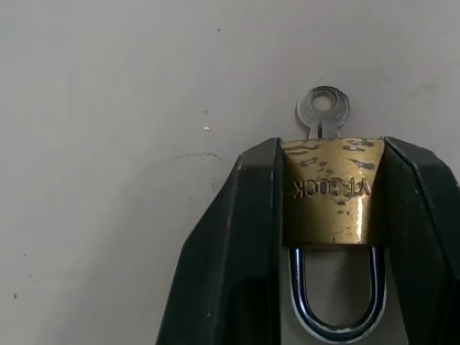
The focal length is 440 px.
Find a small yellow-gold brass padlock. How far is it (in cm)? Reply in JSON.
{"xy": [329, 173], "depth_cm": 8.5}
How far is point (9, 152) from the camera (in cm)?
9.7
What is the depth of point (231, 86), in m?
0.103
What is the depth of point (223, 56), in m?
0.106
